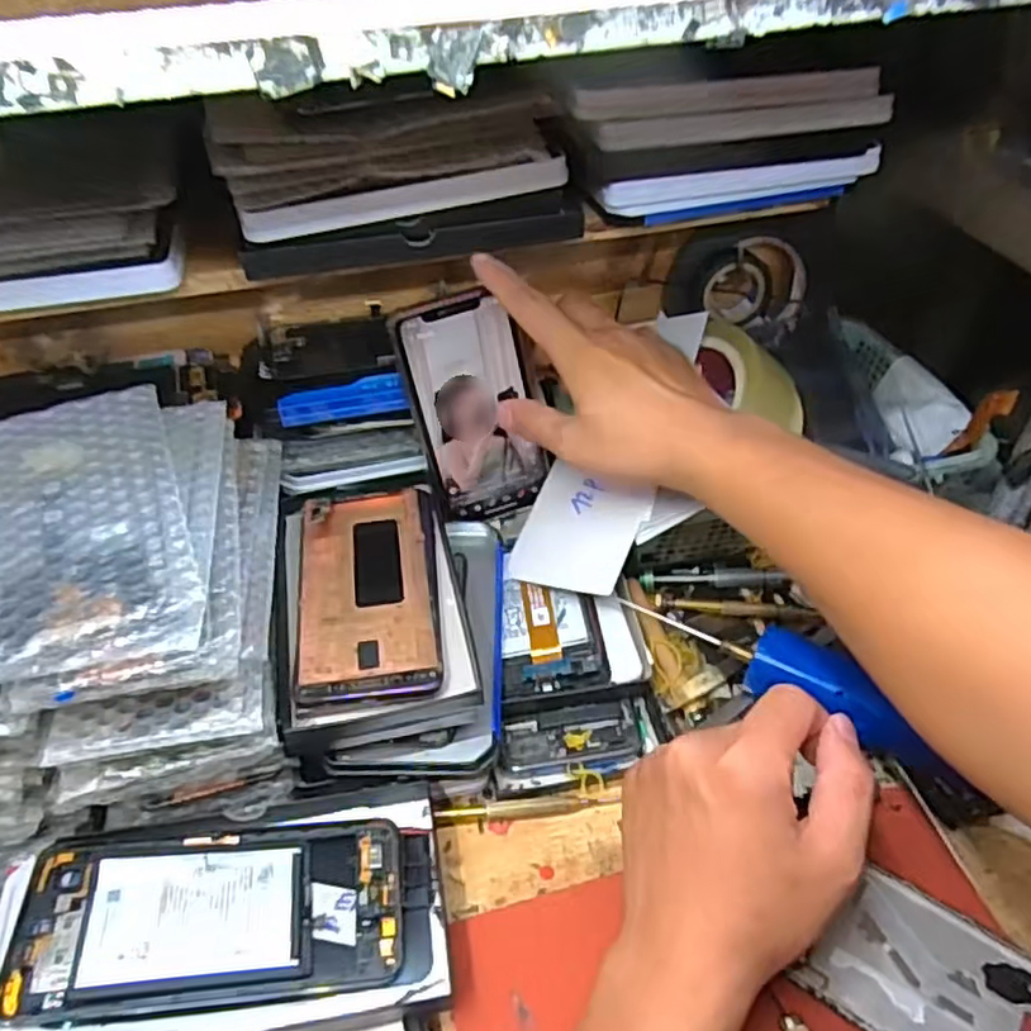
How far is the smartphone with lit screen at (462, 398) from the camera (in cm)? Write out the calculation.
Edge pixels: (447, 297), (508, 515)
True size ≈ 14.1 cm
Size in the image = √((508 - 447)² + (515 - 297)²) = 226 px
Focal length ≈ 810 px
Distance = focal length · true size / size in the image = 810 · 14.1 / 226 = 50.5 cm
